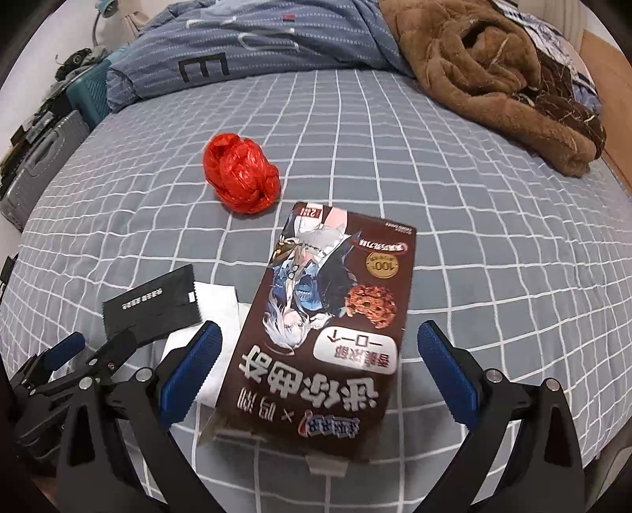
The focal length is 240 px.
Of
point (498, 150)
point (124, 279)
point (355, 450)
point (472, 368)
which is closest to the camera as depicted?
point (472, 368)

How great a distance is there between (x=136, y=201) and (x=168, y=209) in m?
0.08

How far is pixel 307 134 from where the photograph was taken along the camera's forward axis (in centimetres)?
31.9

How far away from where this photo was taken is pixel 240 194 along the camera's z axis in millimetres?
203

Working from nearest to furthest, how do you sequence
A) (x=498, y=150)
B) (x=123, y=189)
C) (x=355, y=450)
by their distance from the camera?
(x=355, y=450) → (x=123, y=189) → (x=498, y=150)

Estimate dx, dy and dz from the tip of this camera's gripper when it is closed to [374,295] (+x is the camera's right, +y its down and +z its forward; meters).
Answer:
(0.028, -0.015, 0.005)

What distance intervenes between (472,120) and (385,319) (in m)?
0.49

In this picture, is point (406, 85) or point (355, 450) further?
point (406, 85)

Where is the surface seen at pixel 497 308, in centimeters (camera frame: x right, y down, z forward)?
(15.7, 4.6, 17.3)

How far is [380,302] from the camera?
0.433 ft

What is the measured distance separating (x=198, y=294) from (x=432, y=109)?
0.52 metres

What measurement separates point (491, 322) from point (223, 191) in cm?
27.4

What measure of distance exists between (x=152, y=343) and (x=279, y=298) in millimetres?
133

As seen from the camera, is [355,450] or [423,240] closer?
[355,450]

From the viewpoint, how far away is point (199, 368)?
8.3 centimetres

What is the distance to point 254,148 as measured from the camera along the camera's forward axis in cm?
20.4

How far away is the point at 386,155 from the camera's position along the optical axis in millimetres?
285

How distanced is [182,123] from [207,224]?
0.33 meters

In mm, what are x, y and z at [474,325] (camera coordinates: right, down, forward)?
(126, 57, 168)

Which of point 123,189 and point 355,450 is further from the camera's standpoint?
point 123,189

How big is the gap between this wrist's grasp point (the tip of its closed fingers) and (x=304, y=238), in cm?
5.7

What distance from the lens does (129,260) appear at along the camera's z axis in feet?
0.67

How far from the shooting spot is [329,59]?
481 mm

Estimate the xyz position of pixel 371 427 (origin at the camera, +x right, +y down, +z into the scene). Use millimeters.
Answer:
(25, 86, 98)

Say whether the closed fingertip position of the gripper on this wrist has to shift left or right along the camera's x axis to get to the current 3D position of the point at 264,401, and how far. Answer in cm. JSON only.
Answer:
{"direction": "left", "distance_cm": 3.2}

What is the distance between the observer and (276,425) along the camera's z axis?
10.2 centimetres

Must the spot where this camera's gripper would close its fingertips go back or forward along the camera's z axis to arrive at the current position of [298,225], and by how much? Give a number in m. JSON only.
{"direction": "forward", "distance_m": 0.034}
